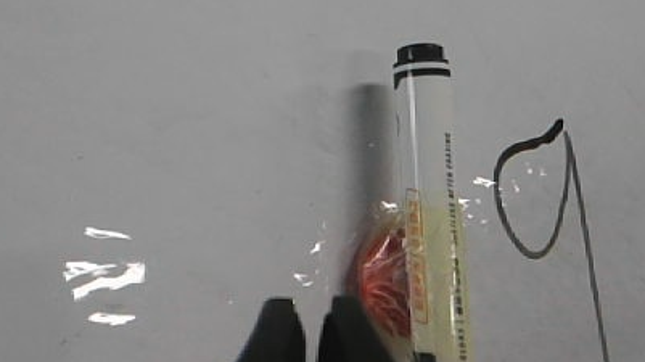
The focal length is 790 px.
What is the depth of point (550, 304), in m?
0.264
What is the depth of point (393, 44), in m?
0.238
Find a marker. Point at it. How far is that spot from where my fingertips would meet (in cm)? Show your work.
Where the fingertips would meet: pixel (313, 355), depth ≈ 11.6 cm
Marker: pixel (435, 243), depth ≈ 20.9 cm
Ahead = object depth − fingertip depth = 20.9 − 11.6 = 9.3 cm
Right of the fingertips ≈ 3.2 cm
Down from the fingertips ≈ -0.3 cm
Total distance = √(ahead² + right² + down²) = √(9.3² + 3.2² + (-0.3)²) = 9.8 cm
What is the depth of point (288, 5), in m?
0.220
